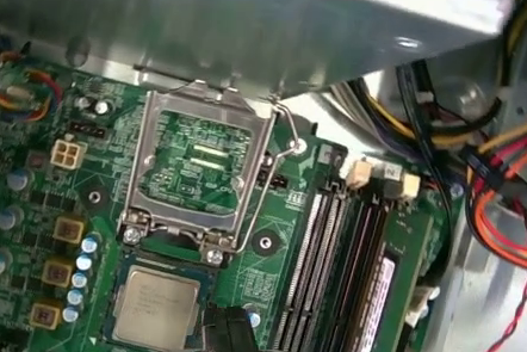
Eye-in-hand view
[request] Quick check: width of the cpu at column 157, row 308 in centimeters?
[reply] 3.3 cm
[request] What's the distance from my viewpoint to the green circuit board at column 7, row 242 in centimeters?
[reply] 20.0 cm
